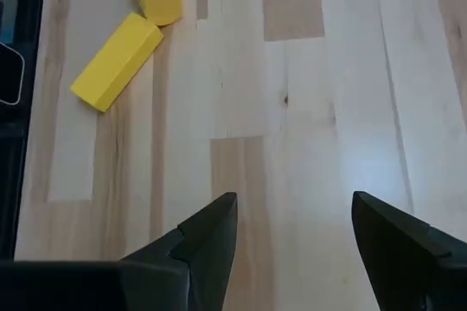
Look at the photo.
Question: How far are the gripper fingertips from the yellow block at 107,74?
Answer: 172 millimeters

